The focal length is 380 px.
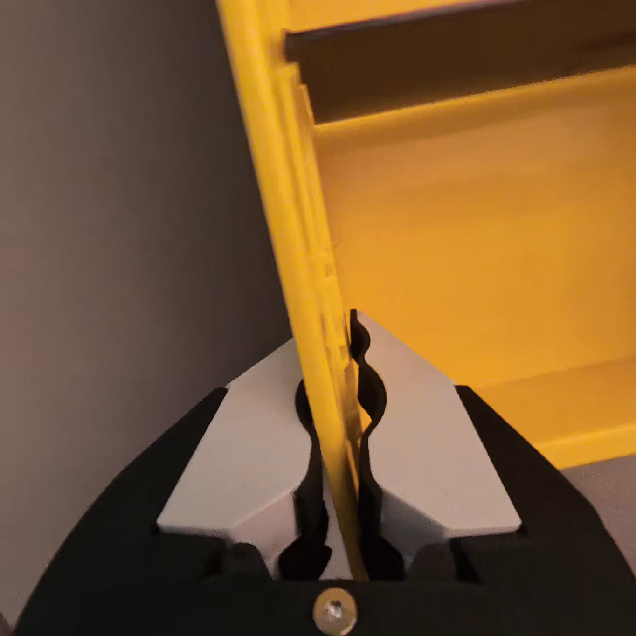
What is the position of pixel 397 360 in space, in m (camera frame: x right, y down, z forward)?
(0.023, 0.013, 0.103)

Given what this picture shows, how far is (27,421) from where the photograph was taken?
19.0cm

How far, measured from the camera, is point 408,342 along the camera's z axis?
0.180 meters

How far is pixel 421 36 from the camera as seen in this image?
9.8cm

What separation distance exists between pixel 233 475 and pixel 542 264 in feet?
0.548

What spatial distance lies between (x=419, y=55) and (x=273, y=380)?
0.321ft

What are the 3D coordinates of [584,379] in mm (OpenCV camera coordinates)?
(134, 31, 174)

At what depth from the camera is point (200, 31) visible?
15.3 cm

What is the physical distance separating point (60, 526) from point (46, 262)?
0.142 metres

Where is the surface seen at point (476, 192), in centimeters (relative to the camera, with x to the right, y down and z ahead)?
(7.0, -5.3, 16.4)

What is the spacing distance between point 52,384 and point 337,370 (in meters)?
0.156

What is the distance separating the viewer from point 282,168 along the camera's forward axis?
7.8cm

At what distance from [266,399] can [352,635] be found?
0.177 ft

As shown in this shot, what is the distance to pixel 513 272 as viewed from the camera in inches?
6.79

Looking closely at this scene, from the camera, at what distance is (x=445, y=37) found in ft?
0.332

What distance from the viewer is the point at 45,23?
0.153m

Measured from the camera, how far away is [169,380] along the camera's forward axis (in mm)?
186
